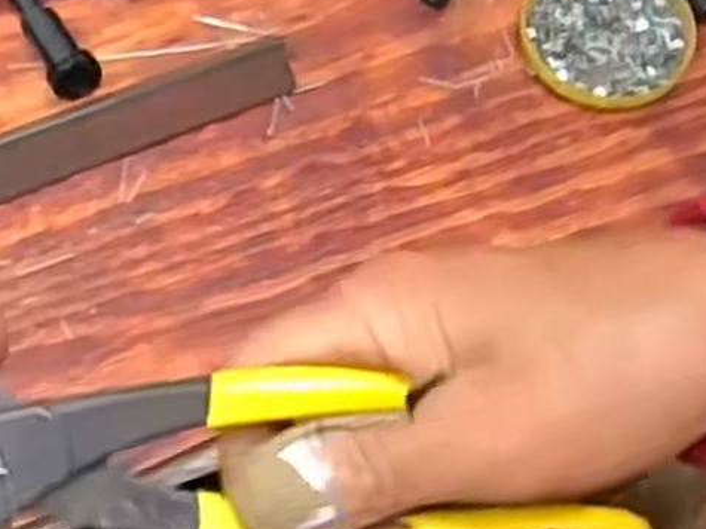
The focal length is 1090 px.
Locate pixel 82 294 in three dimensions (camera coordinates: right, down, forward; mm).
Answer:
(-118, 13, 480)

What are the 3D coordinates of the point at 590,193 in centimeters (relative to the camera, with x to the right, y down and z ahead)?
(11.1, -3.3, 50.9)

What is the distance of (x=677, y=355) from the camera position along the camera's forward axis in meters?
0.226

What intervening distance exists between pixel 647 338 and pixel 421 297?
0.049 m

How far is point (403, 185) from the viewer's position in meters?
0.505

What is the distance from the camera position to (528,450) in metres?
0.228

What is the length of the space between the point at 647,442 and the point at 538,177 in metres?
0.294

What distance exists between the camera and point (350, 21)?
54.3 centimetres

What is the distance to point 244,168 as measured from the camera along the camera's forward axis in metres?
0.507

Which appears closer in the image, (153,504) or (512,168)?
(153,504)

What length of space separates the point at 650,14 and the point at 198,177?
0.240 meters

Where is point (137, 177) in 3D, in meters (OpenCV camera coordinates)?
(-0.099, -0.040, 0.501)

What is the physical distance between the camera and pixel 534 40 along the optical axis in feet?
1.739

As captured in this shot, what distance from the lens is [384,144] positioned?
20.16 inches

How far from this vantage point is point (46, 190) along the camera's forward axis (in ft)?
1.653

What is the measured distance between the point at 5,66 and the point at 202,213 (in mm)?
125

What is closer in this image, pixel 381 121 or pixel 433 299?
pixel 433 299

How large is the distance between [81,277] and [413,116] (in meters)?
0.170

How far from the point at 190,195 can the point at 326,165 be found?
0.210 ft

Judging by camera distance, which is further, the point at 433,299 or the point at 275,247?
the point at 275,247

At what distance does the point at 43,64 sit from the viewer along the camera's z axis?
1.713ft
